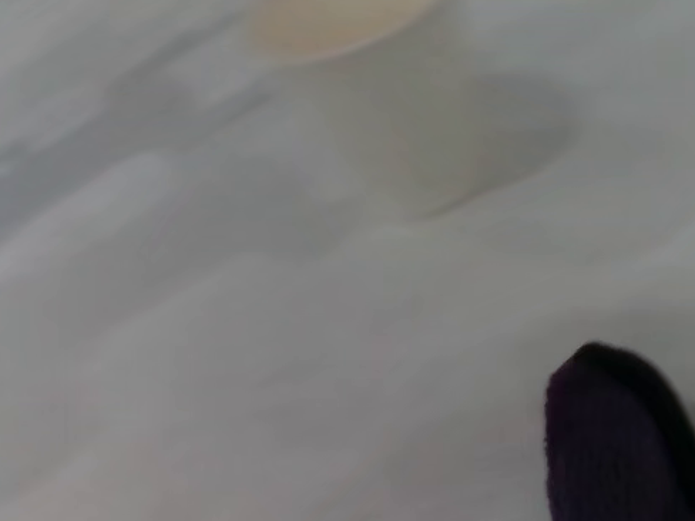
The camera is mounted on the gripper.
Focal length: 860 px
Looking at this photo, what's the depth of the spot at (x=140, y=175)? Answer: 408 mm
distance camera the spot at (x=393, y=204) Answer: 330 mm
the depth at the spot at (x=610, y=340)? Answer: 256 mm
